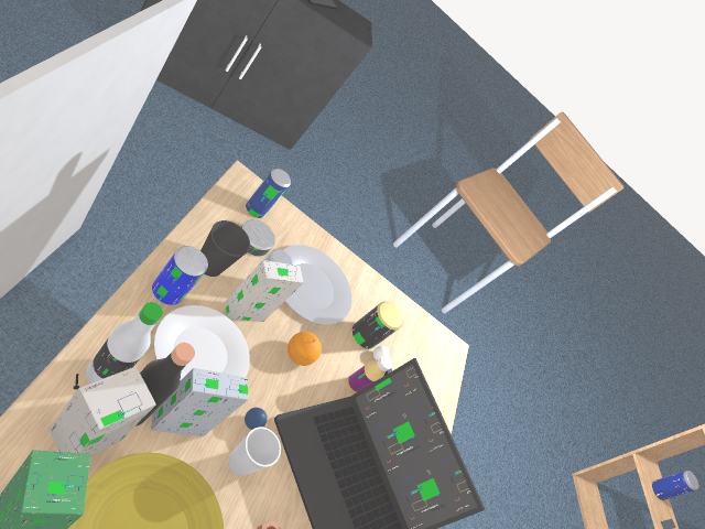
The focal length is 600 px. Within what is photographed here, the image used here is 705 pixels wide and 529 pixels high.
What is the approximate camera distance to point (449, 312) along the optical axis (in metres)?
2.80

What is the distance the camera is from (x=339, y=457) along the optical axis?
1217 millimetres

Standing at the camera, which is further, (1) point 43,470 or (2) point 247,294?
(2) point 247,294

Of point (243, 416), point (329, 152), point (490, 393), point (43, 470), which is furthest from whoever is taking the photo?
point (329, 152)

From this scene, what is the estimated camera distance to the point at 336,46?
2344 mm

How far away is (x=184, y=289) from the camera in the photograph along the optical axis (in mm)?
1146

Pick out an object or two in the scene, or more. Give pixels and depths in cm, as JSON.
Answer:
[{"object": "plate", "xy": [207, 339], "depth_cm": 119.2}, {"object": "box", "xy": [263, 291], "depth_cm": 118.8}, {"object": "laptop", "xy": [379, 459], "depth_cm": 126.6}, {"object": "bottle", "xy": [125, 344], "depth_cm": 92.1}]

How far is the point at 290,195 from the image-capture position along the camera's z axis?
8.440ft

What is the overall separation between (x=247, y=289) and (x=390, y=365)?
13.52 inches

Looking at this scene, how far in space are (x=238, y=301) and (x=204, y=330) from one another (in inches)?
3.45

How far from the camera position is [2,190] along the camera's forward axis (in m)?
1.10

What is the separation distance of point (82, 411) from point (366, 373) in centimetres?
60.7

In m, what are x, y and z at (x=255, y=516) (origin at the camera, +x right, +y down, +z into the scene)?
(-0.172, 0.444, 1.060)

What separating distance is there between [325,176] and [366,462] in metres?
1.75

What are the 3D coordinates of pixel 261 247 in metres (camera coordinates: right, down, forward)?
(-0.207, -0.039, 1.371)

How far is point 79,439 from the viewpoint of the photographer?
87.0 cm

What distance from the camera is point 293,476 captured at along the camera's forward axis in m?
1.15
